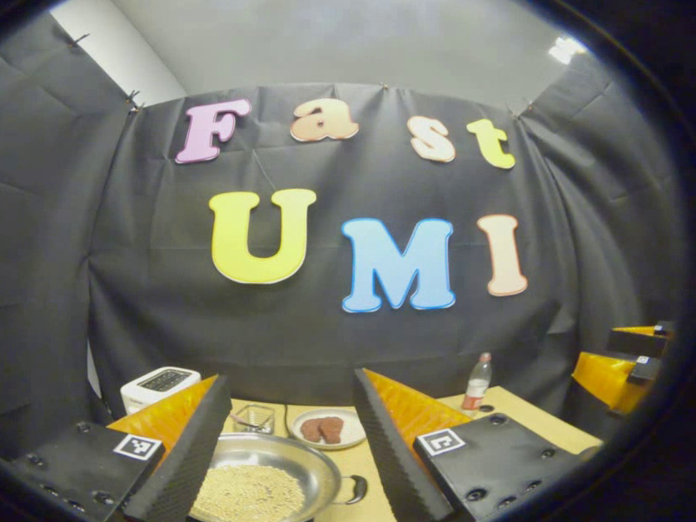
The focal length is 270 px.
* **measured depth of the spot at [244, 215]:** 78.3 centimetres.
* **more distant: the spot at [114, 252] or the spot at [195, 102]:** The spot at [195, 102].
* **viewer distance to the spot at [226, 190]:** 78.9 centimetres.
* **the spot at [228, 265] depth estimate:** 75.3 centimetres.
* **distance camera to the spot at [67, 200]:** 50.6 centimetres.
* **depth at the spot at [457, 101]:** 98.4 centimetres.
